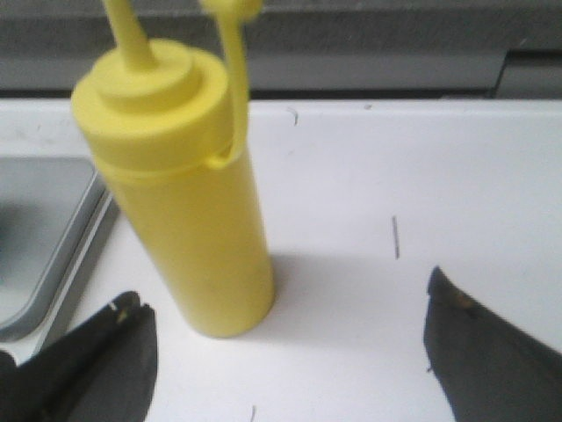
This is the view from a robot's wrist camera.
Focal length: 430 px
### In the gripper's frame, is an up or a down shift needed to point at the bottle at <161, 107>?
up

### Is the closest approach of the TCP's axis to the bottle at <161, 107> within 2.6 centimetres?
no

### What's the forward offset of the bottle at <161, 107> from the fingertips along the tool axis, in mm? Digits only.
50

